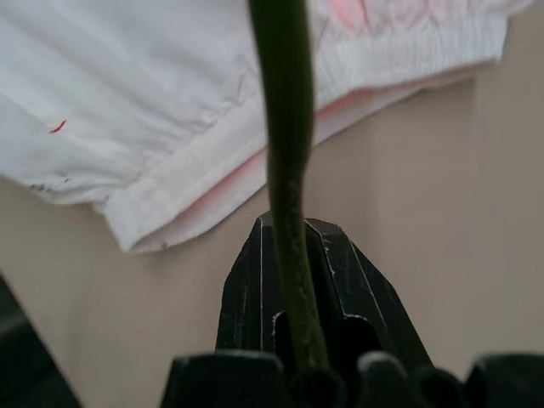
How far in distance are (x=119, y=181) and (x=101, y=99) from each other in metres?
0.044

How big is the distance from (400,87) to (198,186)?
13.1 cm

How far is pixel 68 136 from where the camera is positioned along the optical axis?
6.11 inches

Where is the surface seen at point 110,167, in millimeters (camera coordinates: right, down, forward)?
(-74, -17, 157)

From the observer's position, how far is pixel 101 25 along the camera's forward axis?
171 millimetres

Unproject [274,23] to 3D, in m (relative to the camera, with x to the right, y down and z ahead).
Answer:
(0.002, -0.051, 0.094)

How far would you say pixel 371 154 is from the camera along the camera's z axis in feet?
0.647

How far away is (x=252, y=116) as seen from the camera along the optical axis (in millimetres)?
178

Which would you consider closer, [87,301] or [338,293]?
[338,293]

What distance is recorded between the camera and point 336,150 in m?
0.195

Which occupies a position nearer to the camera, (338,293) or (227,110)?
(338,293)

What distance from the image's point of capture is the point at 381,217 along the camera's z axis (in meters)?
0.196

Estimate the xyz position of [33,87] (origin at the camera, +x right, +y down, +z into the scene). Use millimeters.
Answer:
(-113, -56, 160)

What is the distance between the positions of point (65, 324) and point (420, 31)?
9.78 inches

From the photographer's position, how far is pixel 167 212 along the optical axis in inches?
6.24

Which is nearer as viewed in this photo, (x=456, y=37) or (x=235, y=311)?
(x=235, y=311)

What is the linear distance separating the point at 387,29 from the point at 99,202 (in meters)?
0.182

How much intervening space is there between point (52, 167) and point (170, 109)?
6.1 cm

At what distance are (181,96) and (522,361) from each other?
168mm

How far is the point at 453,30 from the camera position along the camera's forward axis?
0.189 metres

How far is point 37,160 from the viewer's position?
0.482 feet
